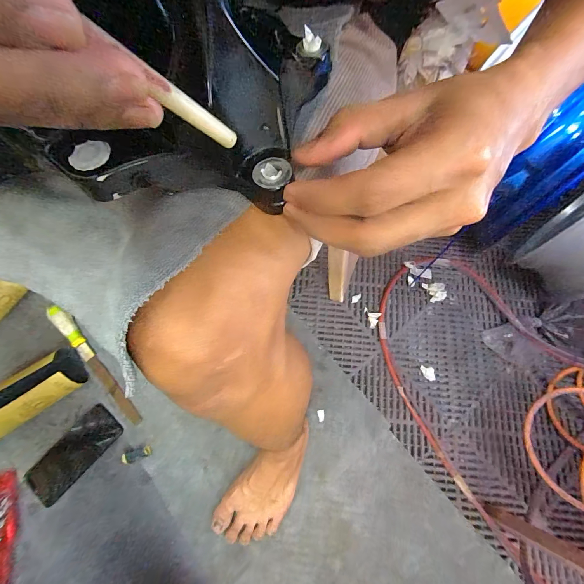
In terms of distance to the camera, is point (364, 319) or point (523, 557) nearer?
point (523, 557)

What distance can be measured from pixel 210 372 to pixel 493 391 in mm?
646

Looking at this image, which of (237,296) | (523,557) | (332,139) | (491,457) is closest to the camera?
(332,139)

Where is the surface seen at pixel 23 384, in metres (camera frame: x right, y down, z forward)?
(-0.466, 0.161, 0.529)

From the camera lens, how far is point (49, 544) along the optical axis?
517 millimetres

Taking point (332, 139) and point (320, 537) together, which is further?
point (320, 537)

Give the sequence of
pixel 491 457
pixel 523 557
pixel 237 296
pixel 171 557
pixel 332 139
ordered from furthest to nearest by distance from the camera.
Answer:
pixel 491 457 → pixel 171 557 → pixel 523 557 → pixel 237 296 → pixel 332 139

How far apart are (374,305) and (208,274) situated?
1.810ft

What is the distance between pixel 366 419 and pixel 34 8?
638 mm

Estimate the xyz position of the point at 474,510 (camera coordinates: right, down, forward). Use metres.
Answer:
(0.320, 0.383, 0.532)

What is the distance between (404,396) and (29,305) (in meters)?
0.804

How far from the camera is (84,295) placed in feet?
0.841

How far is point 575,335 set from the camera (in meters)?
0.592

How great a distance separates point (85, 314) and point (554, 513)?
793 mm

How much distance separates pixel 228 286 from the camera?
170mm

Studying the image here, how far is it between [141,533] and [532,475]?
0.702 metres

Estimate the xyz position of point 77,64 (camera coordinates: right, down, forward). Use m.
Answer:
(-0.055, -0.059, 0.078)

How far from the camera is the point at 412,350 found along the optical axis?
0.640 meters

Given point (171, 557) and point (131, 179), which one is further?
point (171, 557)

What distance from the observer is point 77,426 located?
0.577 m

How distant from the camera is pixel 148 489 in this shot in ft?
1.753

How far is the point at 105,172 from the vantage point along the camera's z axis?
15.7cm

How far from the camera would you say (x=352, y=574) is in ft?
1.629
